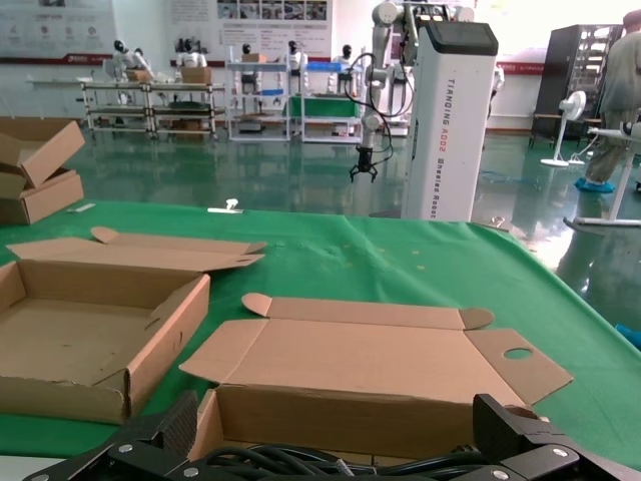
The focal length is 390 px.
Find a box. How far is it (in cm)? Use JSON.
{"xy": [382, 380], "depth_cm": 35.2}
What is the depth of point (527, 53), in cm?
497.4
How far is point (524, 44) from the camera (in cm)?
493.5
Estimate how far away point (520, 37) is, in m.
4.91
